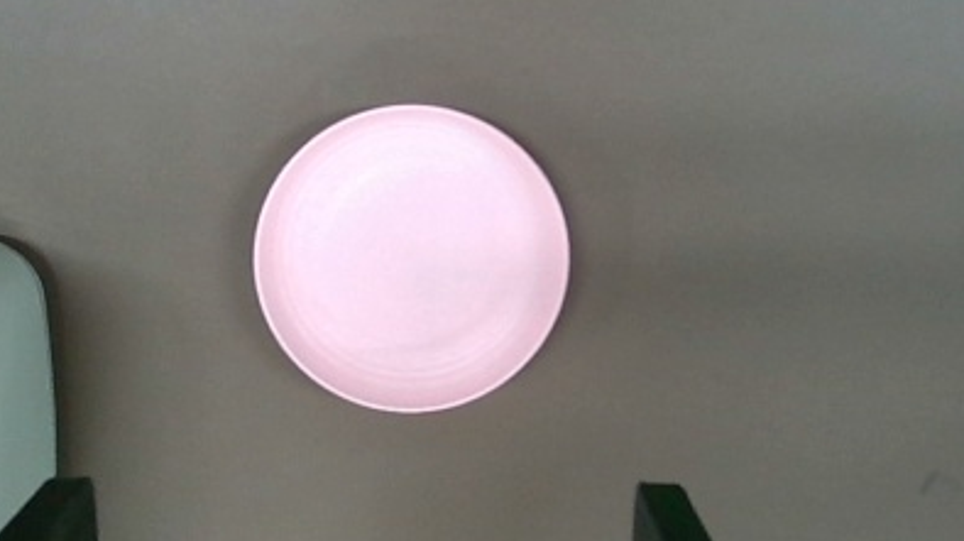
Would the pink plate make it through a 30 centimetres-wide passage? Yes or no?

yes

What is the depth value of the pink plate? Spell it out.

sixty-one centimetres

